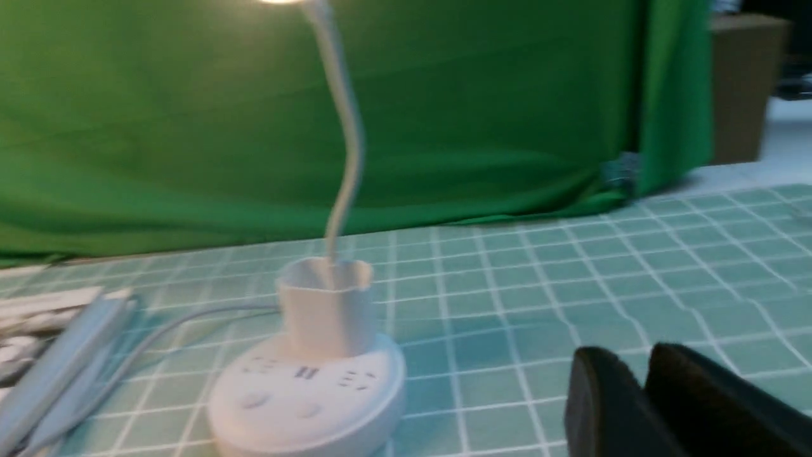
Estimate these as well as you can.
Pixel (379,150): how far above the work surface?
3.5in

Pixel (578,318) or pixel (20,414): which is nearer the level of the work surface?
pixel (578,318)

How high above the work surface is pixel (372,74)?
6.8in

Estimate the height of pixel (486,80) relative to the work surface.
6.0in

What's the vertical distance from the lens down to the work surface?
11.0in

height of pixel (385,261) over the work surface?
0.0in

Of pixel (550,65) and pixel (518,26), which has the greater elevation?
pixel (518,26)

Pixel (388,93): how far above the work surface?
5.9in

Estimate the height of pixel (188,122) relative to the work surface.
5.6in

